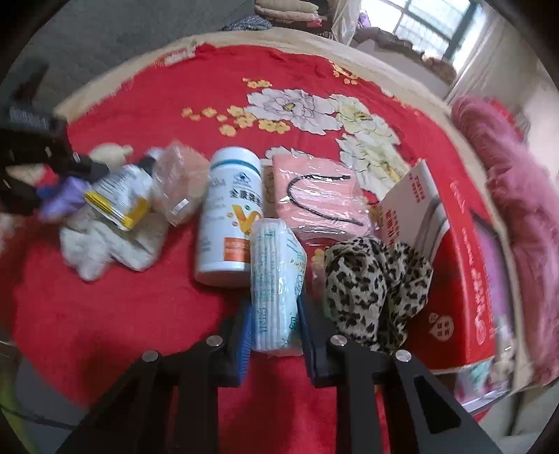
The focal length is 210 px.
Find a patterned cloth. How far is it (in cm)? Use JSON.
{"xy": [370, 286], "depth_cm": 11.6}
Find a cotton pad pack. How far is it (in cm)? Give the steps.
Pixel: (276, 279)
Endpoints: (250, 287), (302, 286)
Size in the image = sqrt((302 - 250)^2 + (287 - 286)^2) = 52 px
Physical size ≈ 2.9 cm
Distance = focal length * physical size / size in the image = 210 * 2.9 / 52 = 11.7 cm
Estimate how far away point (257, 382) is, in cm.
11.6
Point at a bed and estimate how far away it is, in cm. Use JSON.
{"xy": [140, 314], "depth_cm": 12.1}
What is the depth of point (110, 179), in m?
0.11
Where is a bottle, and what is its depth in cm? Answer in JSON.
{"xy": [231, 210], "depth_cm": 14.0}
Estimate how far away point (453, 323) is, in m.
0.09
